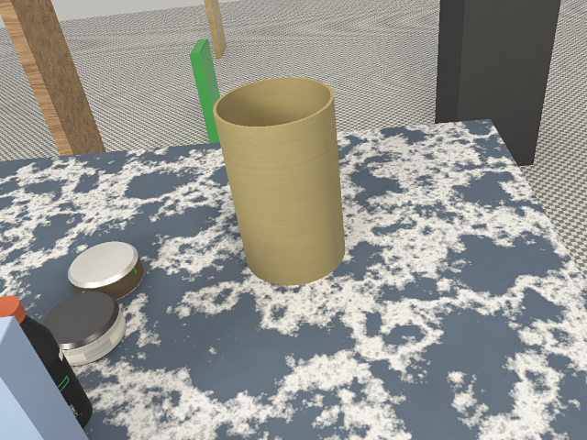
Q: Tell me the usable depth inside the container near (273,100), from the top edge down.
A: 202 mm
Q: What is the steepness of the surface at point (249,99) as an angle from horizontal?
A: 90 deg
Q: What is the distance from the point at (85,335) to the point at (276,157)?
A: 269 mm
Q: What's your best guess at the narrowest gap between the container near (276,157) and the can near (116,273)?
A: 129 mm
